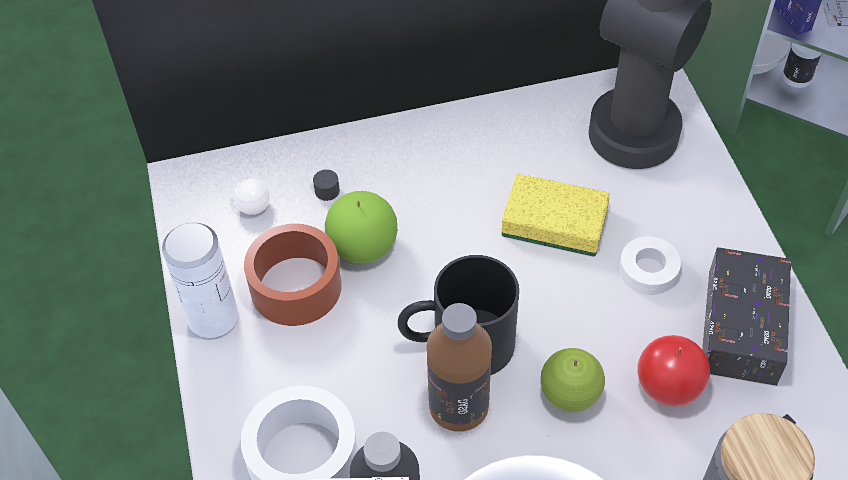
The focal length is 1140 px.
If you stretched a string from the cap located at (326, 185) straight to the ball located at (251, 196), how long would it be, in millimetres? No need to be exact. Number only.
84
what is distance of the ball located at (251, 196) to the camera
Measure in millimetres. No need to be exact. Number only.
1230
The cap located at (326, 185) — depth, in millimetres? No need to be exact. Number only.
1255
